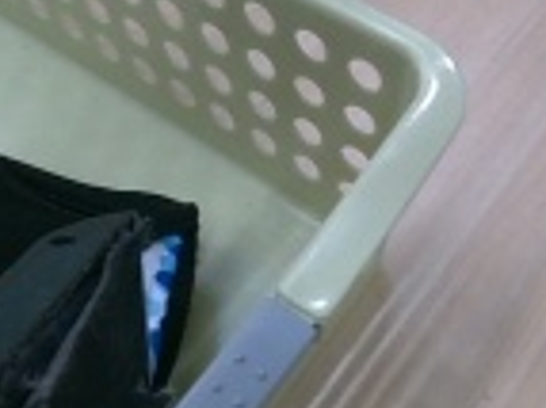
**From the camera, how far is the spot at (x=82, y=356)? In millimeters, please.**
81

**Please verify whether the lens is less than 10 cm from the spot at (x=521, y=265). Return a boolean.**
false

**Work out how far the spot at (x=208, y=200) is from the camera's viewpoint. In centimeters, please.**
25.0

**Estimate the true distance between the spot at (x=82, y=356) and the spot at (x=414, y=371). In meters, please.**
0.153

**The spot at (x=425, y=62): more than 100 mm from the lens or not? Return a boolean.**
true

